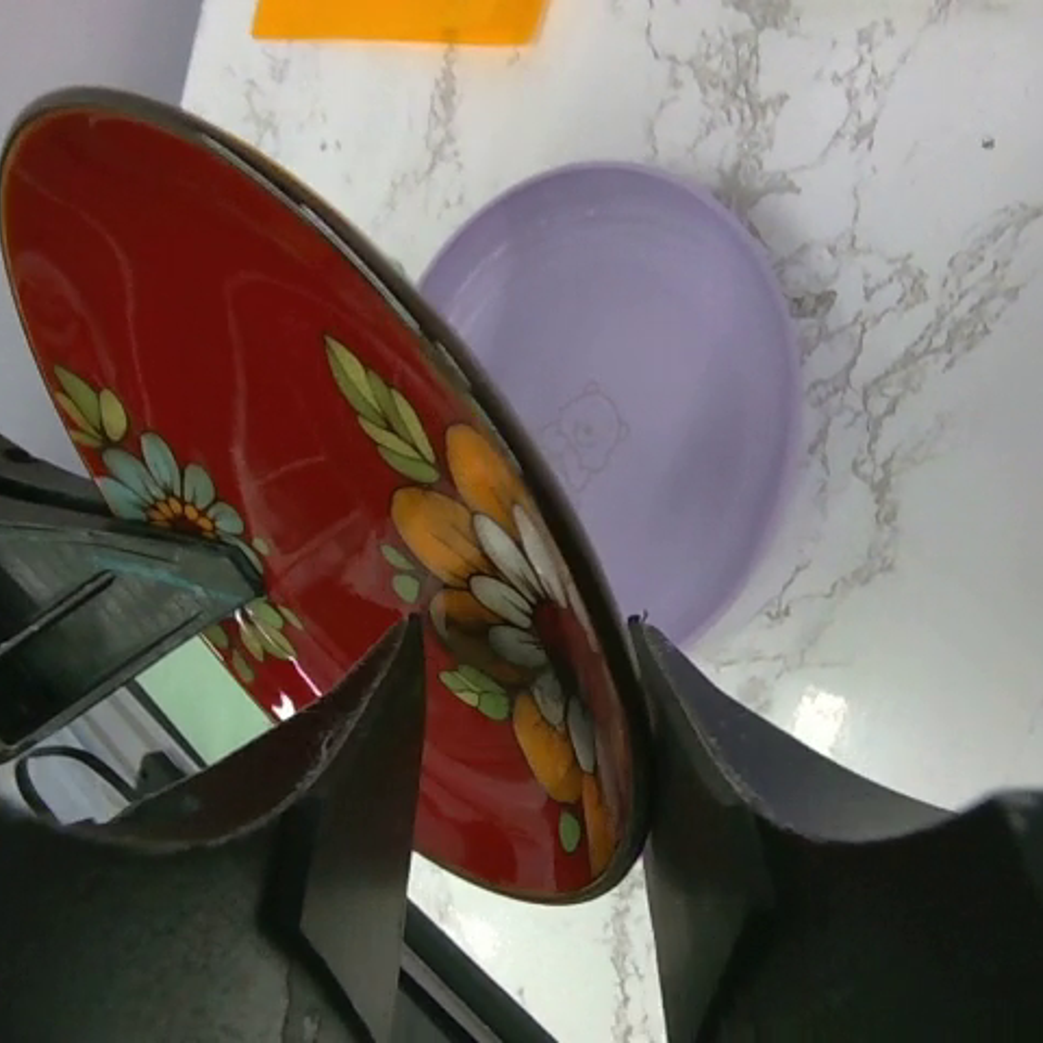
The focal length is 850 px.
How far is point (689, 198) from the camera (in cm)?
28.9
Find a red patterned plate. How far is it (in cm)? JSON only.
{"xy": [264, 396], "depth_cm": 15.4}
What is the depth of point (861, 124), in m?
0.28
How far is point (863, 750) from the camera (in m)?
0.27
